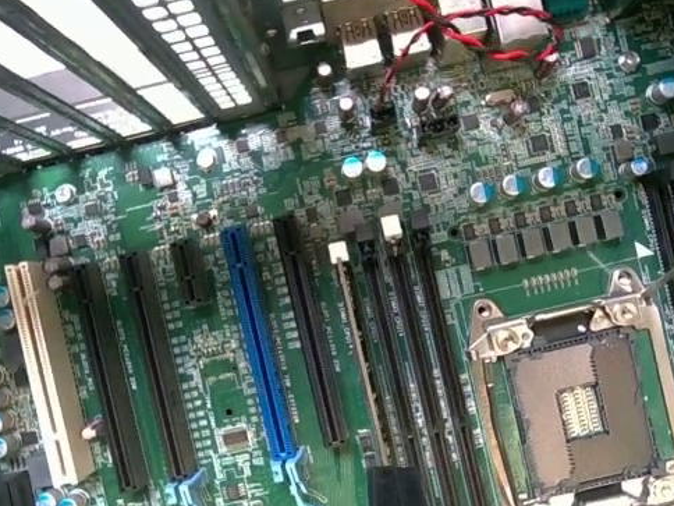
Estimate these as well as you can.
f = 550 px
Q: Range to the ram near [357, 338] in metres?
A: It's roughly 0.211 m from the lens.
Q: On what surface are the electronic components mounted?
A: A green circuit board
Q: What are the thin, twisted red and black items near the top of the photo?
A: Electrical wires
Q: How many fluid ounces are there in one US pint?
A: 16 fluid ounces
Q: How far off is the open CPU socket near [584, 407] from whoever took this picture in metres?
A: Depth: 0.210 m.
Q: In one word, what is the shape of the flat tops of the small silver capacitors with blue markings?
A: Round
